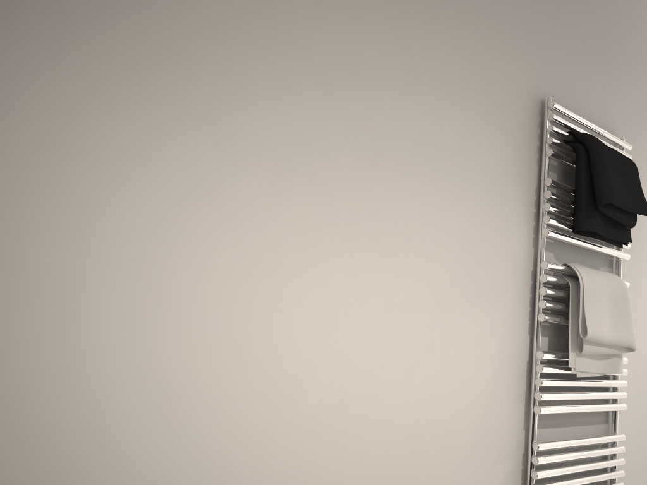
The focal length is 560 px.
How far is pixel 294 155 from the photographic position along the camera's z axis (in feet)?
3.47

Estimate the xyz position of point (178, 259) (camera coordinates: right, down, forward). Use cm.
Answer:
(-23, 6, 91)

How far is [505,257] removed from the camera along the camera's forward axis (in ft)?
4.74

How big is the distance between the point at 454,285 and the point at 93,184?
2.74 ft

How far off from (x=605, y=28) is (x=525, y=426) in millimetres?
1309

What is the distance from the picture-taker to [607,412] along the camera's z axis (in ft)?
5.65

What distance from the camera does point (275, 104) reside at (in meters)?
1.04

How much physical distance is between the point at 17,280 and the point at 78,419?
217 mm

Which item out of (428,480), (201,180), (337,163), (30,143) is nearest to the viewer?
(30,143)

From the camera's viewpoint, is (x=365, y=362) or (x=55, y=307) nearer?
(x=55, y=307)

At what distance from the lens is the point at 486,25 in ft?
4.77

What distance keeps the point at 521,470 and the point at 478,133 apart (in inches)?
34.2

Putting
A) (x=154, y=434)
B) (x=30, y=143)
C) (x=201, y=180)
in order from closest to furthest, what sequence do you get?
(x=30, y=143), (x=154, y=434), (x=201, y=180)

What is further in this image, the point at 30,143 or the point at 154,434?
the point at 154,434

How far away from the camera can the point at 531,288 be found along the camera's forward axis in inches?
59.5

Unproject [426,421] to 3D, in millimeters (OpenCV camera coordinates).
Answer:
(228, 436, 1235)

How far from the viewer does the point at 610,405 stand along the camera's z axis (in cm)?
165

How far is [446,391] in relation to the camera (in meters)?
1.28

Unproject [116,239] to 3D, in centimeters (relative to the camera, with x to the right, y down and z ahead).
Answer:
(-31, 2, 85)

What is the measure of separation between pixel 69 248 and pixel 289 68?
514 millimetres

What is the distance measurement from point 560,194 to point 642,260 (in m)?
0.55

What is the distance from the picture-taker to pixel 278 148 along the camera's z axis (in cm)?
104

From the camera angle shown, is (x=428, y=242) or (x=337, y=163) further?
(x=428, y=242)
